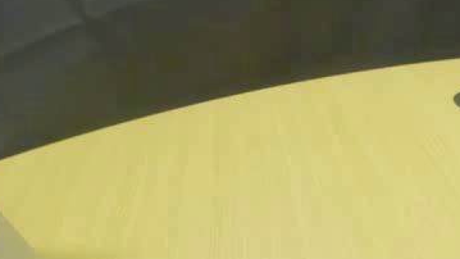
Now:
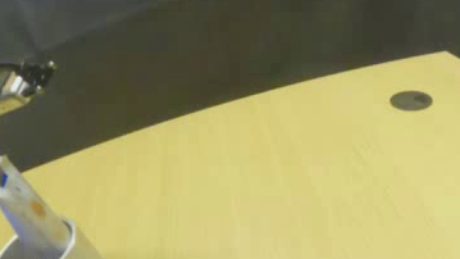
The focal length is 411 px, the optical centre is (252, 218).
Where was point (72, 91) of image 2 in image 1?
[120, 60]
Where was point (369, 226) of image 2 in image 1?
[438, 225]
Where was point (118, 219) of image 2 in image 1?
[167, 198]
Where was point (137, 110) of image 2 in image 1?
[186, 87]
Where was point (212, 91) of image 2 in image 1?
[265, 73]
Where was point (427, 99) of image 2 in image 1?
out of view
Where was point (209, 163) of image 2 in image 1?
[266, 146]
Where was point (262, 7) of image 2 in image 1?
out of view
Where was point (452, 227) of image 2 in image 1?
out of view
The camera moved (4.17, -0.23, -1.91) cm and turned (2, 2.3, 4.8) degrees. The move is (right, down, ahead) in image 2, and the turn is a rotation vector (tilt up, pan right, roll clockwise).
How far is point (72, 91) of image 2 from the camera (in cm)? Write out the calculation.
Same point in image 1: (120, 60)
Lens distortion: too large to triangulate
Depth by eye ≈ 63.3 cm
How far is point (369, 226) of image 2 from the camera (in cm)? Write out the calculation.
Same point in image 1: (438, 225)
Lens distortion: too large to triangulate
Depth by eye ≈ 34.2 cm
